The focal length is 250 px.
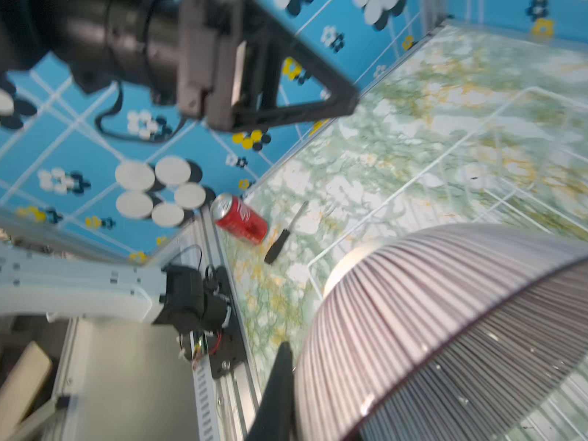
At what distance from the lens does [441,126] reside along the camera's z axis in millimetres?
440

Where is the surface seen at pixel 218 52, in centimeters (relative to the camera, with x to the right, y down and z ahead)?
(-4.0, -8.4, 12.9)

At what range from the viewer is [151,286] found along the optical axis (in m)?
0.363

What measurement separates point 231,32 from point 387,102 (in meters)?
0.491

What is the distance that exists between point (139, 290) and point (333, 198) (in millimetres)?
353

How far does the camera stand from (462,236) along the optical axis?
0.219 ft

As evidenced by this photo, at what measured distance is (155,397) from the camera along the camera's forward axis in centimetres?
48.6

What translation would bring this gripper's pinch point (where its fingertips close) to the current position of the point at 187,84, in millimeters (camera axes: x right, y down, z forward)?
(-60, -119, 40)

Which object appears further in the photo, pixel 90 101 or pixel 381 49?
pixel 381 49

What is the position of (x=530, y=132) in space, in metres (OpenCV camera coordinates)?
(0.357, -0.125, 0.361)

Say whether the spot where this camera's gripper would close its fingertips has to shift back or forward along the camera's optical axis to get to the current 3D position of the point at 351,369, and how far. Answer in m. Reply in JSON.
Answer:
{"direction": "back", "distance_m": 0.039}

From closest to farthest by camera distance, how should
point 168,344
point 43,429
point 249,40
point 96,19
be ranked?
point 249,40
point 96,19
point 168,344
point 43,429

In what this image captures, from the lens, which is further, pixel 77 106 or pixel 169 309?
pixel 77 106

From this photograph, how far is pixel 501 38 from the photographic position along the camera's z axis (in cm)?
45.9

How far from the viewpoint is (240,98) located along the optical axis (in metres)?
0.142

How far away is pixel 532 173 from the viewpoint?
0.336 m

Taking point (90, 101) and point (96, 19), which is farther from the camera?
point (90, 101)

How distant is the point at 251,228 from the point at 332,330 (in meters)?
0.434

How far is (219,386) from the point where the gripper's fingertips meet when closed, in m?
0.419

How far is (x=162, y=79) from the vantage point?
6.45 inches

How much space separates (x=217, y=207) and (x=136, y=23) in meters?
0.331

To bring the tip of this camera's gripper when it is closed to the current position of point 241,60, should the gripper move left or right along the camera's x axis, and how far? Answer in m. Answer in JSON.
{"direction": "left", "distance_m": 0.029}

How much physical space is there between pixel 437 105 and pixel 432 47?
180mm

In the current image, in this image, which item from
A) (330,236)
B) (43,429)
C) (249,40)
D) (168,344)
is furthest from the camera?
(43,429)

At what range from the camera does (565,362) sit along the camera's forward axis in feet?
0.316

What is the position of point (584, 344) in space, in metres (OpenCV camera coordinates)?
(0.108, 0.044, 0.090)

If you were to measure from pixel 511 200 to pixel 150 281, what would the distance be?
524 millimetres
